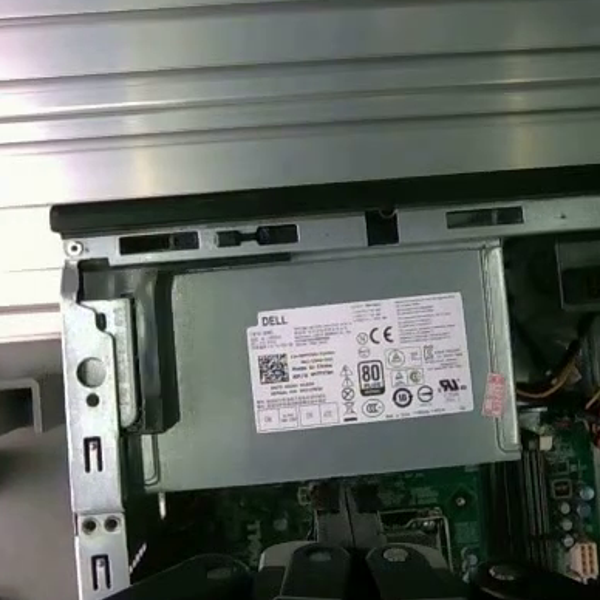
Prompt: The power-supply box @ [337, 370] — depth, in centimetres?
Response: Depth: 21.6 centimetres.

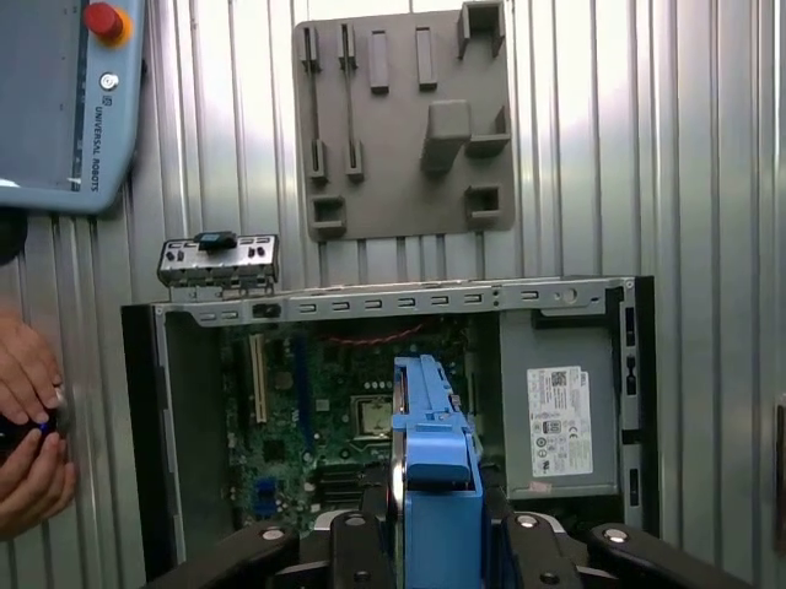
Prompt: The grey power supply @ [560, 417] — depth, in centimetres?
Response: Depth: 34.0 centimetres.

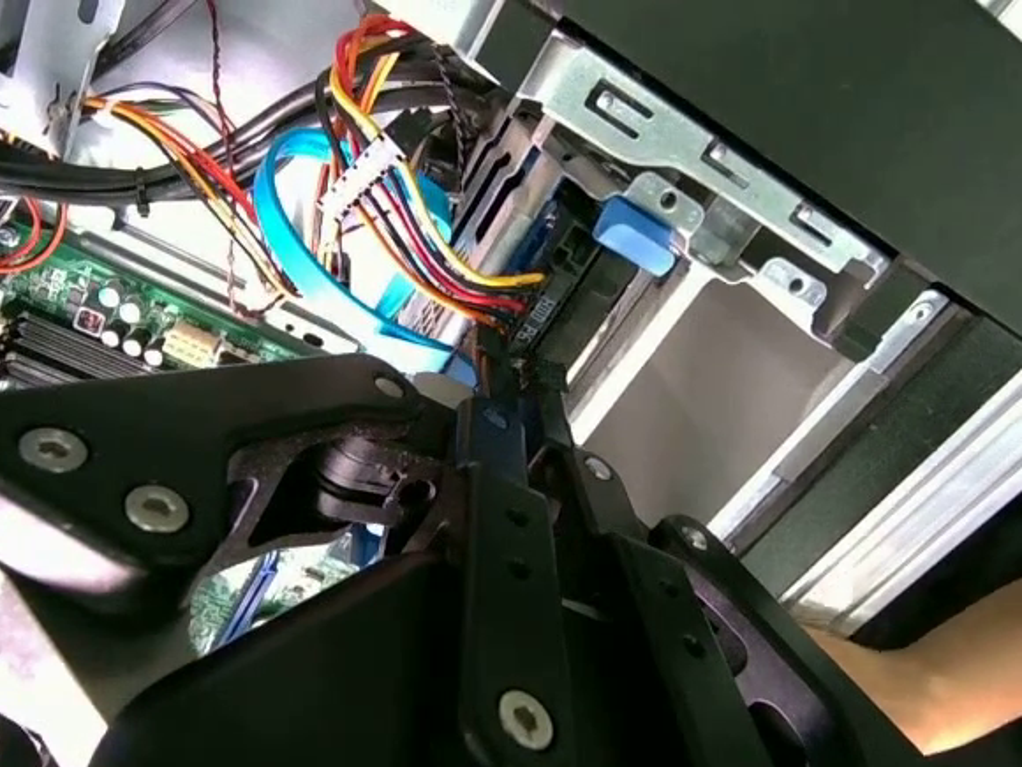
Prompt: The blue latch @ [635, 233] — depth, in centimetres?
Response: Depth: 14.2 centimetres.

